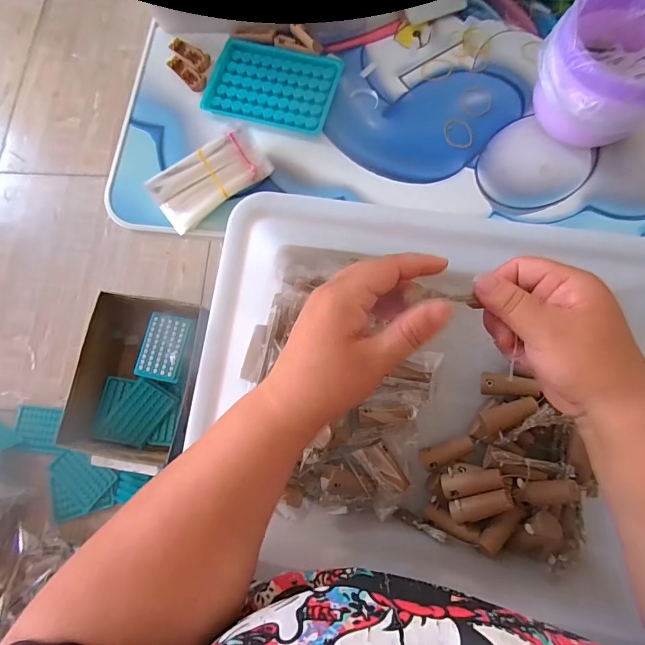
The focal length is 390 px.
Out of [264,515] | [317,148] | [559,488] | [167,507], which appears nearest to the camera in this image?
[167,507]

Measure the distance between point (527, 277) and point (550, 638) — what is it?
19.9 centimetres

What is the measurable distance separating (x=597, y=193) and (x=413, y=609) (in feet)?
1.265

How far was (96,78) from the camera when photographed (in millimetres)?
1166

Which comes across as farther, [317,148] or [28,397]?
[28,397]

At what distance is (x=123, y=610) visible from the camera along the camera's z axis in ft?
0.710

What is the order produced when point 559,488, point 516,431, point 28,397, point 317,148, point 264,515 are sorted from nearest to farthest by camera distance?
1. point 264,515
2. point 559,488
3. point 516,431
4. point 317,148
5. point 28,397

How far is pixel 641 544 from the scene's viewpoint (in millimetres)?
231

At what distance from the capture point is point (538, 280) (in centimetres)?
24.8

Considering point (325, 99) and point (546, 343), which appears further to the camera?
point (325, 99)

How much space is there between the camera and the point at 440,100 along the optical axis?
40.4 centimetres

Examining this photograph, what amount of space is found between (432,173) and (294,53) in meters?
0.202

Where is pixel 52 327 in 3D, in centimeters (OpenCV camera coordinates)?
(-65.4, 1.3, 94.1)

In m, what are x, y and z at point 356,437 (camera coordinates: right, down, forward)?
(0.032, 0.110, 0.372)

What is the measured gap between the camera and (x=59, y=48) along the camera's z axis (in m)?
1.183

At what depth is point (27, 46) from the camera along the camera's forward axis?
1190 millimetres

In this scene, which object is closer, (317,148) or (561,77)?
(561,77)

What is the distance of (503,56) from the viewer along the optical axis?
0.409 meters

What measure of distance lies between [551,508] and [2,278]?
1.252 metres

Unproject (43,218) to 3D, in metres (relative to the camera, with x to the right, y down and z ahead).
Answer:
(-0.740, -0.276, 1.031)

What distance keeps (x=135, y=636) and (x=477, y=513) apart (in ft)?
0.863

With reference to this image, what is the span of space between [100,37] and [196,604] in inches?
62.58

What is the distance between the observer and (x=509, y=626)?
0.205 metres
